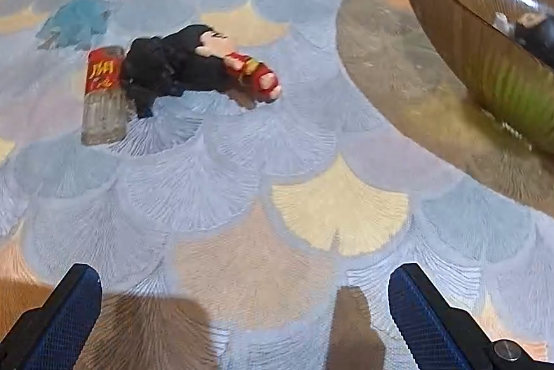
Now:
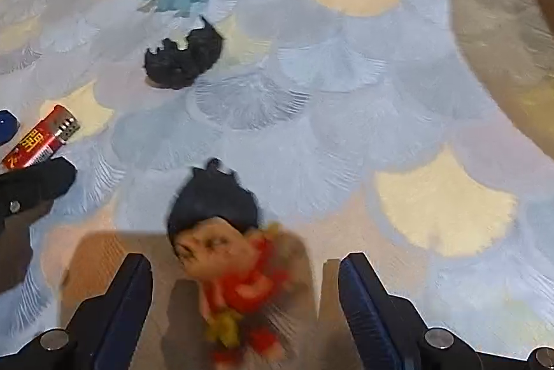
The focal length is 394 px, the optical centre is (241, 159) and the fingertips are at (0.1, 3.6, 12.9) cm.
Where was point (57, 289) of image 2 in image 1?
out of view
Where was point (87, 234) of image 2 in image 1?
out of view
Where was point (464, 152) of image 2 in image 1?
[357, 162]
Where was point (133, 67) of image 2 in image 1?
[33, 101]
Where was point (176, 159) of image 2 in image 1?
[78, 187]
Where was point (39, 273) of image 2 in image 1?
out of view
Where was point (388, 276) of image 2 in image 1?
[295, 280]
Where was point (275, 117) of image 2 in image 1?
[171, 142]
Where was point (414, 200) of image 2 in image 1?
[313, 209]
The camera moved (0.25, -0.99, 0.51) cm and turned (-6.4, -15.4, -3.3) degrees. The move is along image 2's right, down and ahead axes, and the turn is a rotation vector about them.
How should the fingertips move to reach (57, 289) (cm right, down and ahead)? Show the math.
In image 1: out of view, so can't triangulate
Depth ≈ 14.4 cm
Right of the camera ≈ -7.6 cm
Down from the camera ≈ 5.3 cm
From the fingertips = (right, down, depth) − fingertips = (-7.6, 5.3, 14.4) − (0.1, 3.6, 12.9) = (-7.7, 1.7, 1.5) cm
Would closing now pinch that exact spot? no
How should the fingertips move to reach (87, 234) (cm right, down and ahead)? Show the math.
In image 1: out of view, so can't triangulate
Depth ≈ 15.8 cm
Right of the camera ≈ -6.6 cm
Down from the camera ≈ 3.2 cm
From the fingertips = (right, down, depth) − fingertips = (-6.6, 3.2, 15.8) − (0.1, 3.6, 12.9) = (-6.7, -0.4, 2.9) cm
Would closing now pinch that exact spot? no
